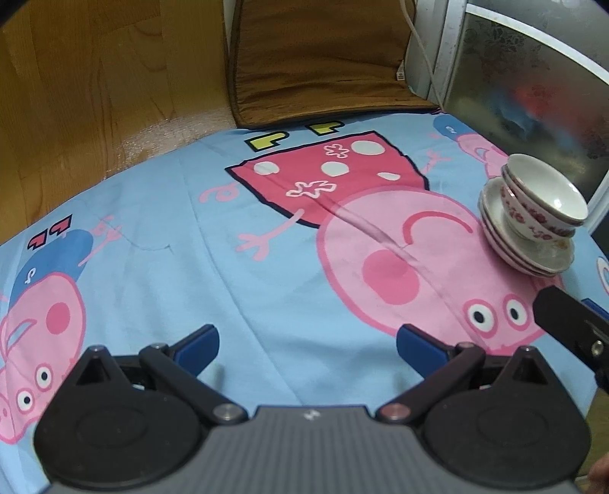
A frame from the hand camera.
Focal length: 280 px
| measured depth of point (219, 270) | 20.1 centimetres |
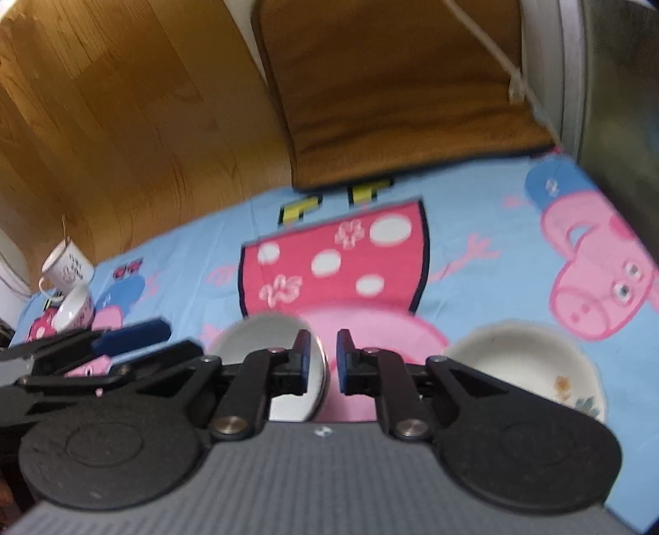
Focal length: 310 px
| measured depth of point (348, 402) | 19.3 centimetres |
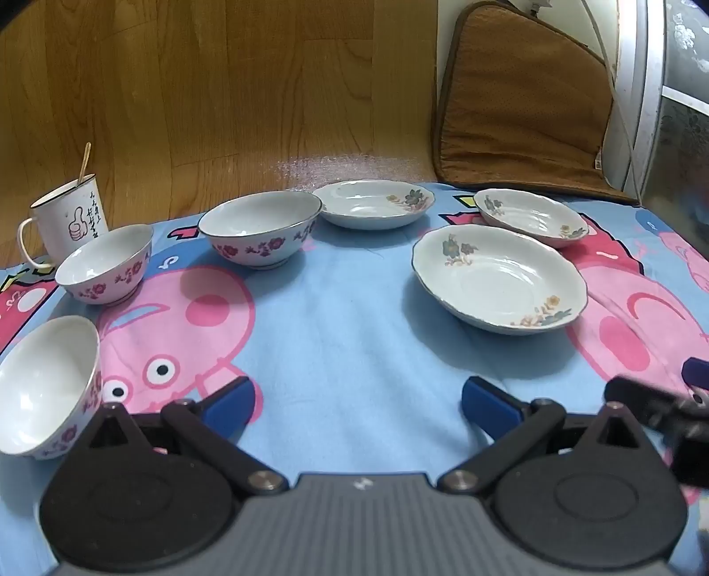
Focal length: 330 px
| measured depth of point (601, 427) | 7.1 centimetres |
